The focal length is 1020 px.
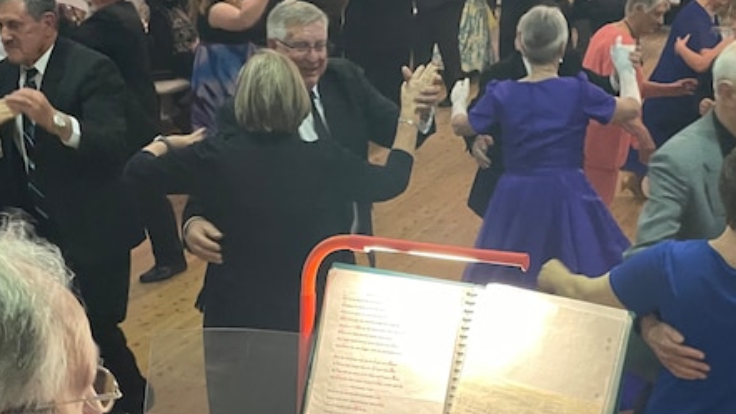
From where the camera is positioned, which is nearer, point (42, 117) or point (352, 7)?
point (42, 117)

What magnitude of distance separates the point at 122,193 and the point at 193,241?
2.42 ft

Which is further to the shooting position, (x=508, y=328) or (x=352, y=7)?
(x=352, y=7)

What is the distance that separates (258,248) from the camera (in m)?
2.88

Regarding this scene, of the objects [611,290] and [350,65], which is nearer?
[611,290]

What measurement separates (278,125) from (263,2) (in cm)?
232

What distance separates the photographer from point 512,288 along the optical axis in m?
1.81

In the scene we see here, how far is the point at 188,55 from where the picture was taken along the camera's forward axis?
284 inches

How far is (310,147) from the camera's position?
9.30 feet

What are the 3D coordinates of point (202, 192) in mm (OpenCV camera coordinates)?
(-458, -40, 2877)

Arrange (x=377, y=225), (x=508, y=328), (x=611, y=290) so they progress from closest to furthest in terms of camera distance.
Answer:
(x=508, y=328), (x=611, y=290), (x=377, y=225)

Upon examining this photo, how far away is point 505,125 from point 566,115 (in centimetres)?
22

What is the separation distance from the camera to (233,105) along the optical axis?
113 inches

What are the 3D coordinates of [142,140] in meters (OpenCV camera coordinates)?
(-0.96, -0.28, 4.46)

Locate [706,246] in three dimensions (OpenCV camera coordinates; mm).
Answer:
(693, 81, 2034)

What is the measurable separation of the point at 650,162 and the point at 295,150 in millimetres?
987

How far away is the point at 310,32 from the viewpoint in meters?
3.54

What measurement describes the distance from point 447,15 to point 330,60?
3.96m

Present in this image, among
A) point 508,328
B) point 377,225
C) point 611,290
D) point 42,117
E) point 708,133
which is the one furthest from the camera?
point 377,225

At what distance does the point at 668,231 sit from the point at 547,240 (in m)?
1.02

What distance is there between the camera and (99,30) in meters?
4.40

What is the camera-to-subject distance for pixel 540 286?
2.15 meters

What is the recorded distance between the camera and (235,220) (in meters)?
2.87
